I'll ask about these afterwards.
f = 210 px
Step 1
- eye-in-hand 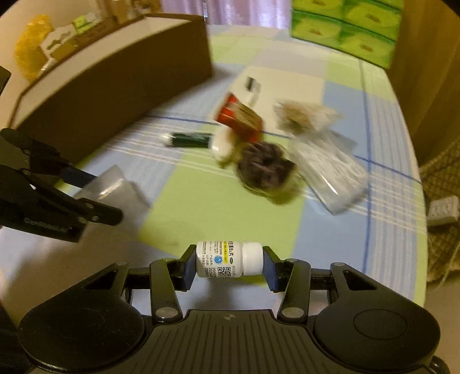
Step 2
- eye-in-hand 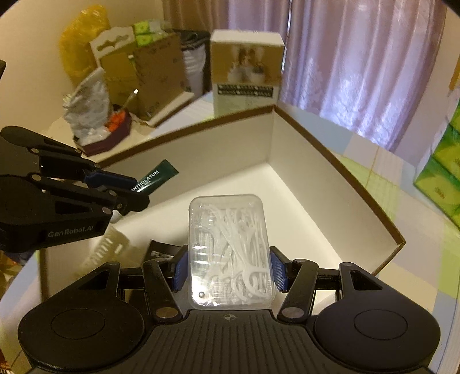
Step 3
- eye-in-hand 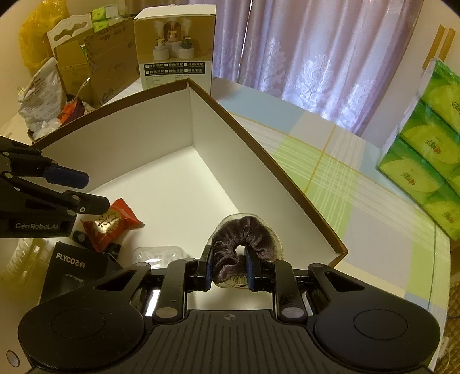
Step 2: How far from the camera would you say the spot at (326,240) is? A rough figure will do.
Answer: 11 inches
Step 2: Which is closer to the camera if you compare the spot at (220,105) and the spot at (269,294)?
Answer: the spot at (269,294)
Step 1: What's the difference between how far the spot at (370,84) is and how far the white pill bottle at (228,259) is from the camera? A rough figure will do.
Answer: 7 inches
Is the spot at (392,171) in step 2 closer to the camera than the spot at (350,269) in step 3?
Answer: no
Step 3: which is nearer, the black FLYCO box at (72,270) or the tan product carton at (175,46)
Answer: the black FLYCO box
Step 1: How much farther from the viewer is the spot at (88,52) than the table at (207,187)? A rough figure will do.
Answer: 3 inches
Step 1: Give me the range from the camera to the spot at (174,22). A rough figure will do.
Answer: 11 inches
